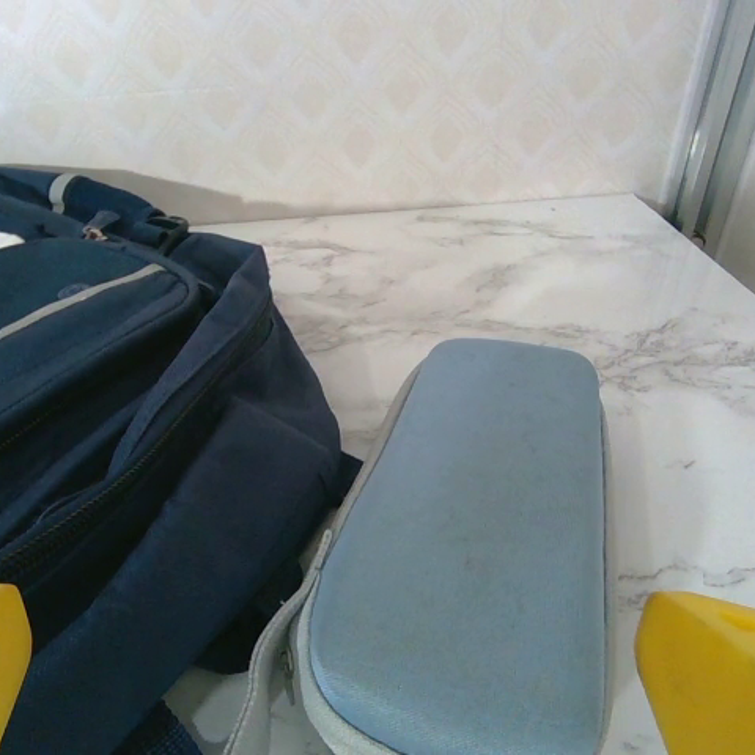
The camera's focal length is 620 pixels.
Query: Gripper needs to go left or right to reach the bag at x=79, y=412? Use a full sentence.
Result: To reach the bag at x=79, y=412, the hand has to go left.
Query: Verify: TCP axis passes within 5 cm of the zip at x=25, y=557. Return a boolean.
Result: false
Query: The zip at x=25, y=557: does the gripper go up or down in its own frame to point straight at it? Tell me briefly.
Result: Move the gripper down.
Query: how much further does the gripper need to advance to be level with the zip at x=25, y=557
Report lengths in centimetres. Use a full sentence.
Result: The zip at x=25, y=557 lies ahead of the gripper tips, along the gripper axis, by 3.9 cm.
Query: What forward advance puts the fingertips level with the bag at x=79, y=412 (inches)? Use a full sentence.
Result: In the pointing direction, the distance still to close between the jaws and the bag at x=79, y=412 is 4.7 in.
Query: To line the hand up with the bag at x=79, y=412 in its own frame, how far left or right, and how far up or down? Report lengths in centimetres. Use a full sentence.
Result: The gripper should go 8.8 cm to the left and 2.7 cm down.
